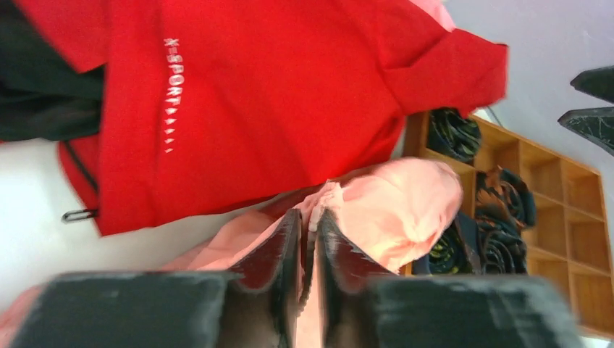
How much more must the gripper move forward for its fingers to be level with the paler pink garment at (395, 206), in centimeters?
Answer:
7.5 cm.
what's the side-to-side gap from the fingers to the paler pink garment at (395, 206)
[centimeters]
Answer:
Right 7.7 cm.
